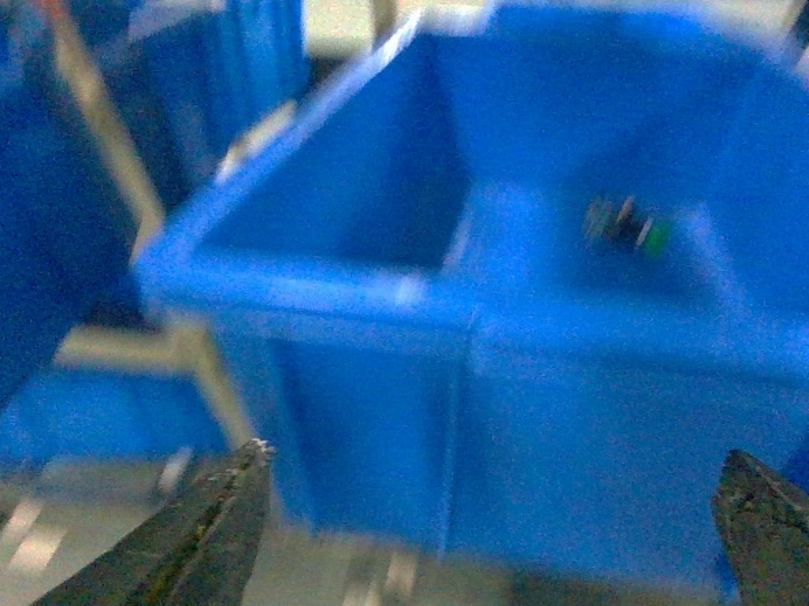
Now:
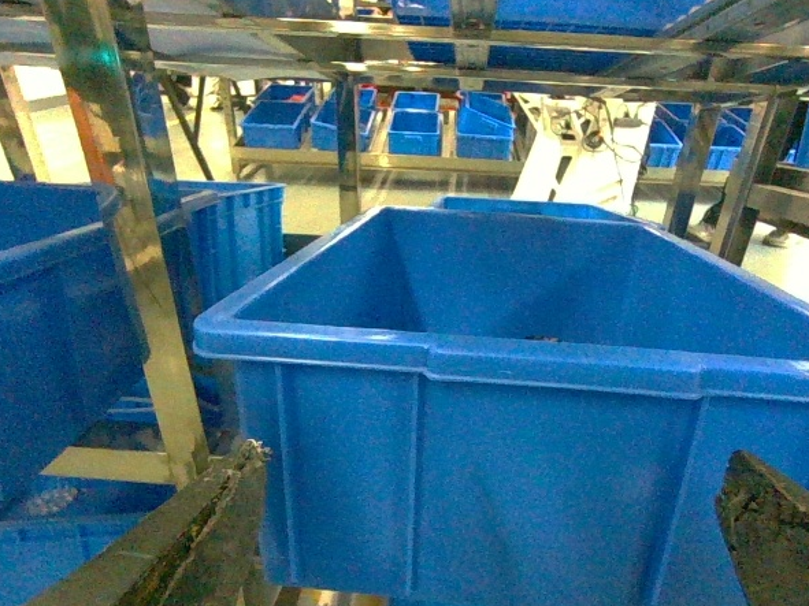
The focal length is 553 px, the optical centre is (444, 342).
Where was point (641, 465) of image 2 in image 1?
hidden
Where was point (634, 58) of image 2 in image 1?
out of view
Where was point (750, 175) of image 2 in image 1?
out of view
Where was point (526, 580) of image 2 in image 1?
[581, 550]
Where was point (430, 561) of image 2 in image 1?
[469, 525]
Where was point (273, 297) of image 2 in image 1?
[265, 195]
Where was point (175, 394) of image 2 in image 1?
hidden
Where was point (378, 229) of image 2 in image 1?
[412, 57]
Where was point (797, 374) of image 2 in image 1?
out of view
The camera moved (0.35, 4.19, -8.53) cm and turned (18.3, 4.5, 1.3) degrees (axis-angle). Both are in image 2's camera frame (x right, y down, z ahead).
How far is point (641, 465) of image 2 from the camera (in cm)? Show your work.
Same point in image 1: hidden, so can't triangulate
Depth by eye: about 26.8 cm
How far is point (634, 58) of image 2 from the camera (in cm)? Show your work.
Same point in image 1: out of view, so can't triangulate
Depth by eye: about 65.7 cm
